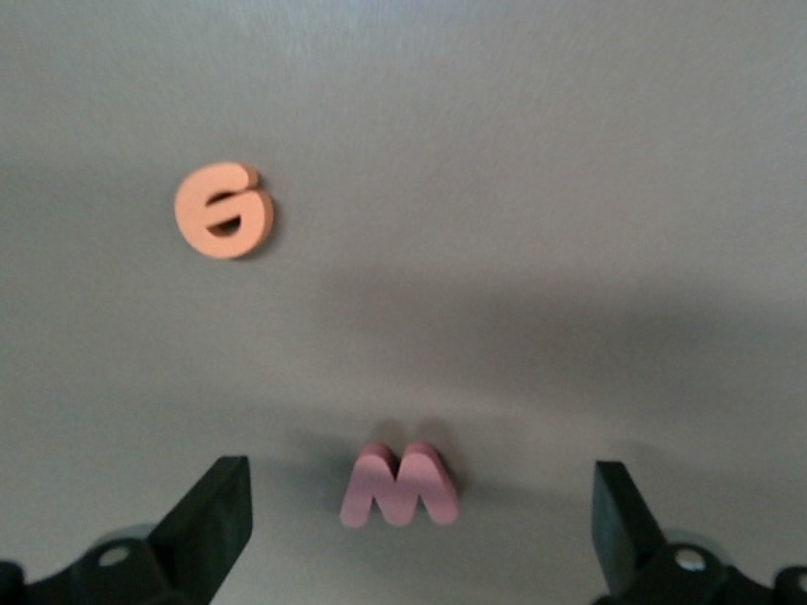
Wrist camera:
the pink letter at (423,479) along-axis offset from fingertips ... 1.0 centimeters
